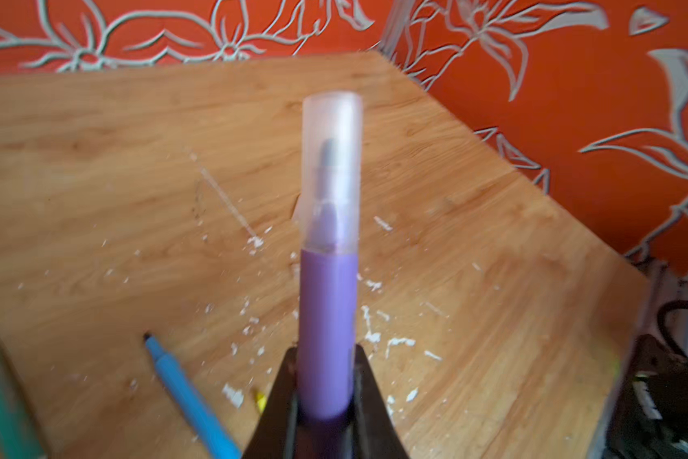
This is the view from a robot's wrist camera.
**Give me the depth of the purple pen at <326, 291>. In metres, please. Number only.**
0.066

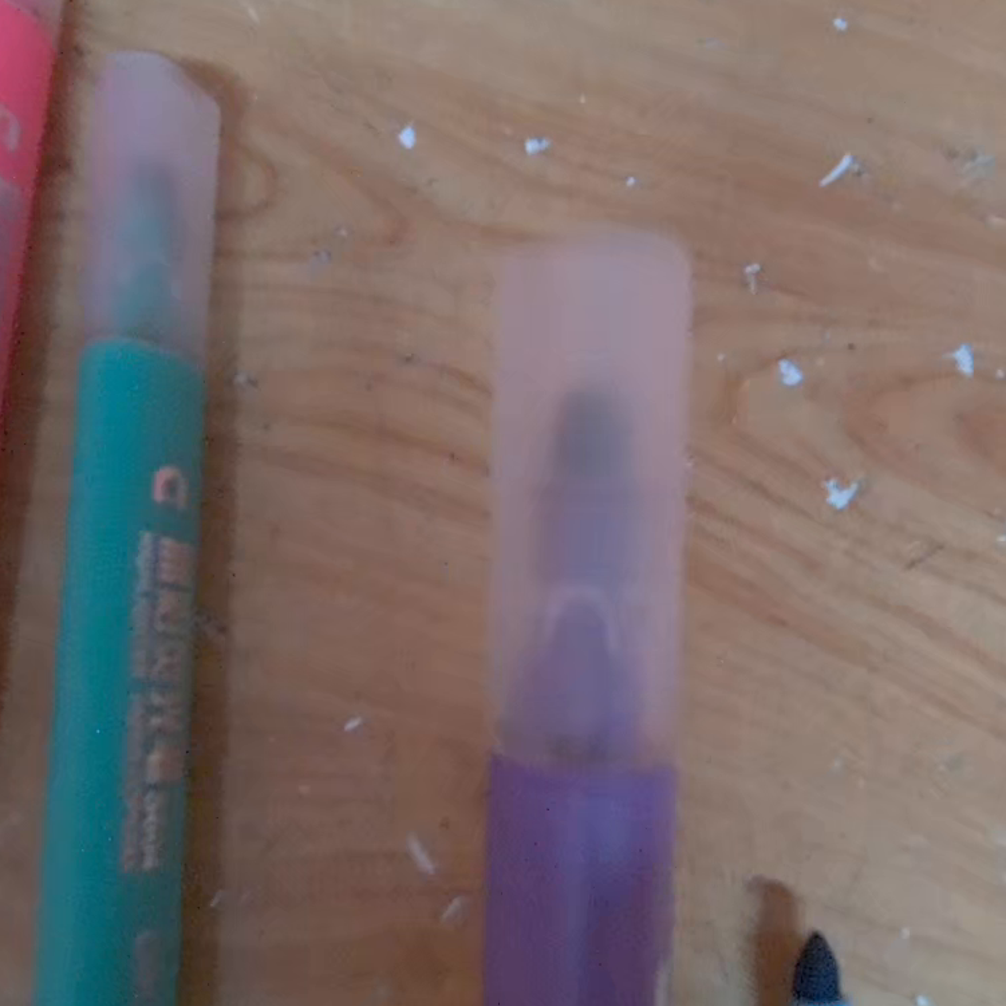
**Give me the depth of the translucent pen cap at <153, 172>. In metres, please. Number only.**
0.113

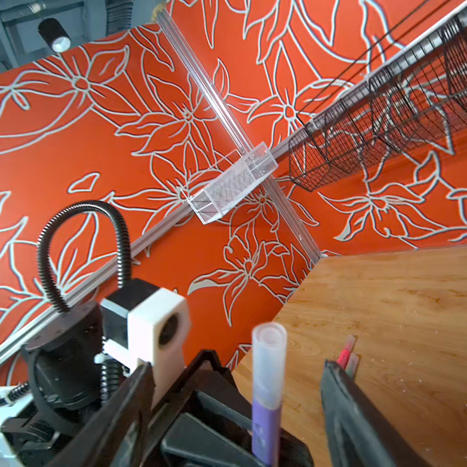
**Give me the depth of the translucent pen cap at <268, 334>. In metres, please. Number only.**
0.119

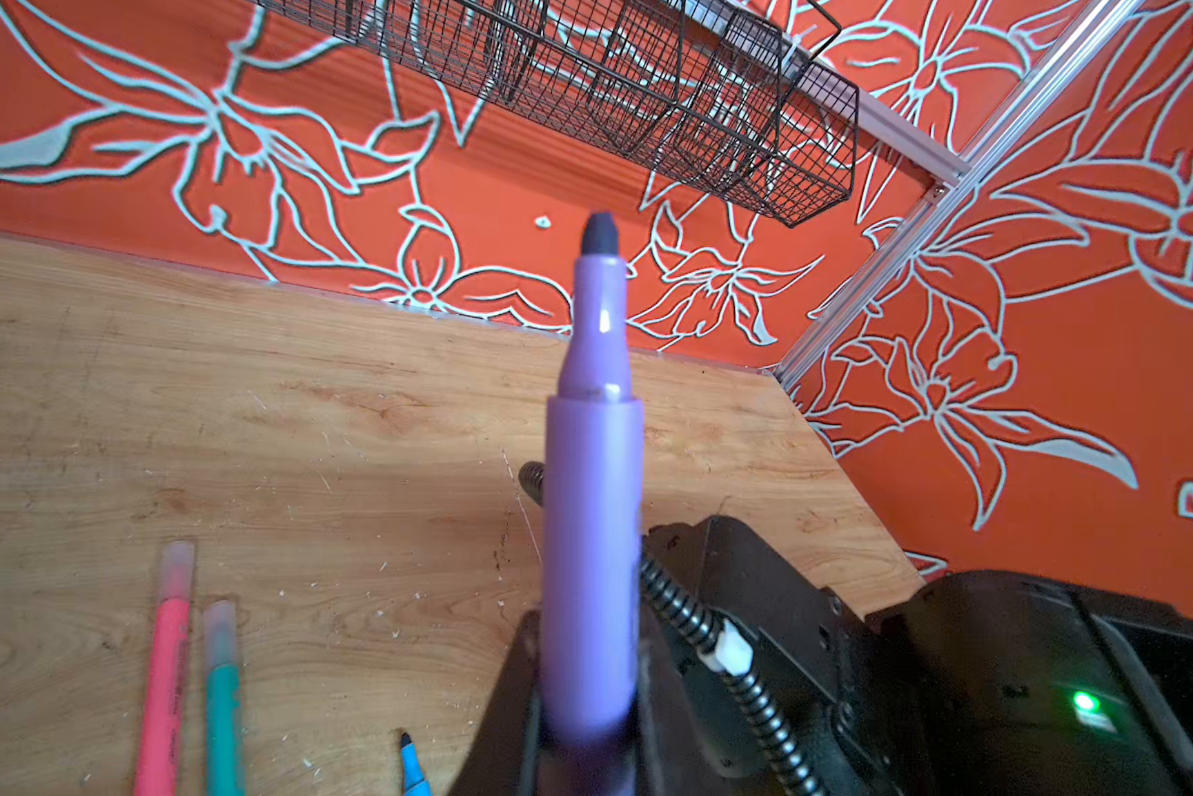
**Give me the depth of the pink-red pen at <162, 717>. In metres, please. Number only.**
0.239

